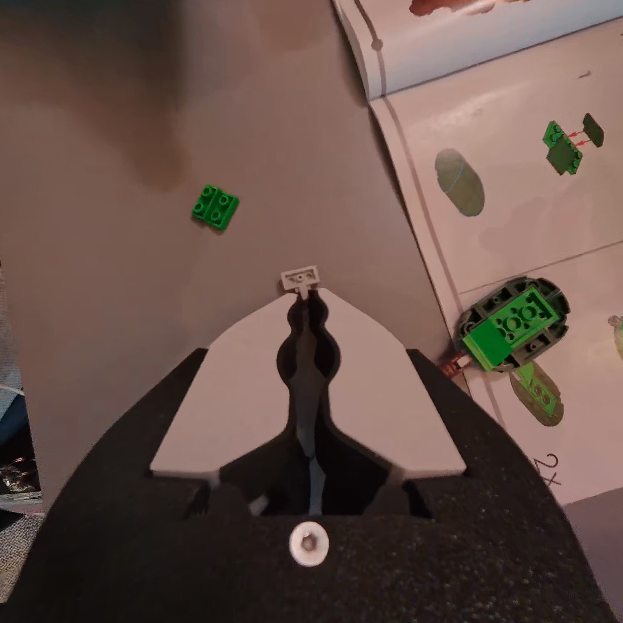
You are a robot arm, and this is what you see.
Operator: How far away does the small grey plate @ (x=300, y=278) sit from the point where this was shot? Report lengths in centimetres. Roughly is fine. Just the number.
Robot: 15
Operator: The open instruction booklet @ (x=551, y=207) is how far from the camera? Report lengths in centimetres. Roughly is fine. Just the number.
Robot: 15
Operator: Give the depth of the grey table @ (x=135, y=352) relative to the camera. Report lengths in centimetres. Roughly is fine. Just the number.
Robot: 15
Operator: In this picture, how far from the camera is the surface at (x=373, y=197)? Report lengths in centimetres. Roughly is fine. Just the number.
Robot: 15
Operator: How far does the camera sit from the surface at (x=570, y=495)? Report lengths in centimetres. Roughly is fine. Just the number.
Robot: 13
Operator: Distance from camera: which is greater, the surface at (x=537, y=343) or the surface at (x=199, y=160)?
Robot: surface at (x=199, y=160)
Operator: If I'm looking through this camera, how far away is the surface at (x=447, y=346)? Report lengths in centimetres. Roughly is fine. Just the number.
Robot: 14
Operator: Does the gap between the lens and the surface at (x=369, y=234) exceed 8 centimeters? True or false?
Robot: true
